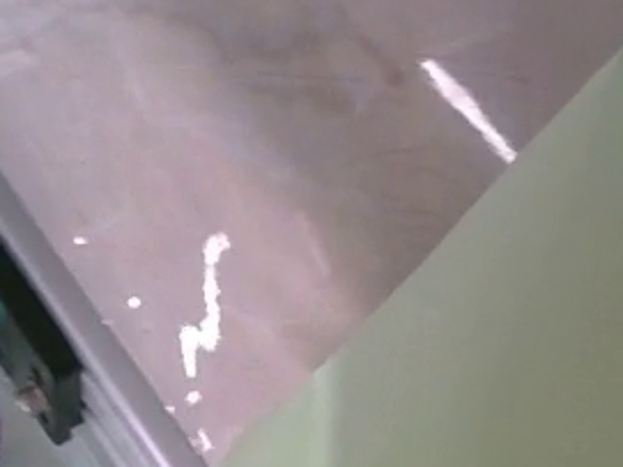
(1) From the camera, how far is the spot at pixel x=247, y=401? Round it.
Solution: 7 inches.
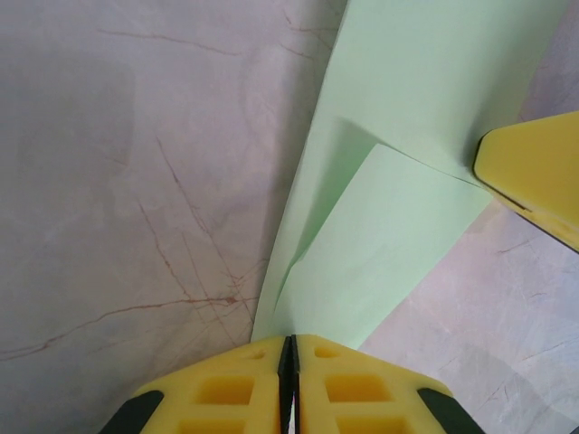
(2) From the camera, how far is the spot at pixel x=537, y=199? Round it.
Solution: 4 inches.
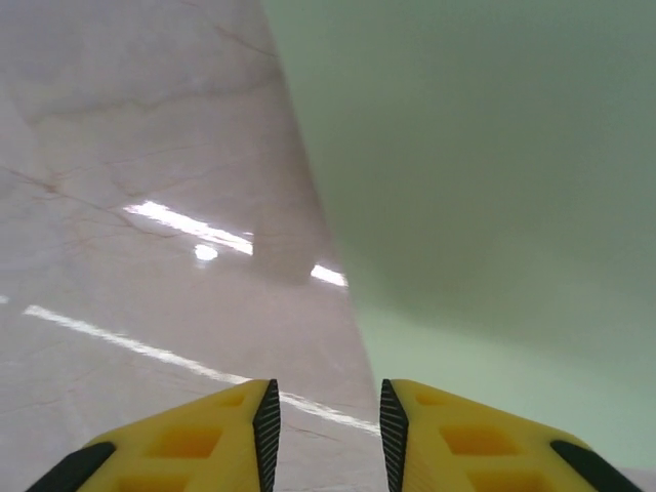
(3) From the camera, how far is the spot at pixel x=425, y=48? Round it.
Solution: 4 inches.
